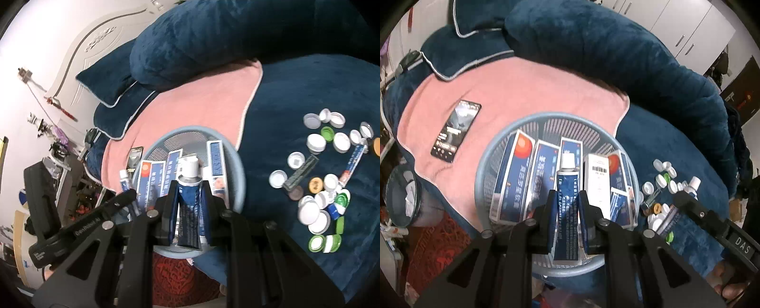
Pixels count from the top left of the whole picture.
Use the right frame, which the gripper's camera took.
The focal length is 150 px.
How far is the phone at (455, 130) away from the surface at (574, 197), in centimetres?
Close to 29.6 cm.
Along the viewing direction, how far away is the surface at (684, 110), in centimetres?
Approximately 44.5 cm.
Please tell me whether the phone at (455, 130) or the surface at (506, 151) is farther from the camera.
The phone at (455, 130), by depth.
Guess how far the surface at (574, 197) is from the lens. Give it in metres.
Its depth is about 0.110 m.
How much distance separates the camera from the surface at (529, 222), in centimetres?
Roughly 7.6 cm.
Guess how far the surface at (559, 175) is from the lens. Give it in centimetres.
Close to 11.2 cm.
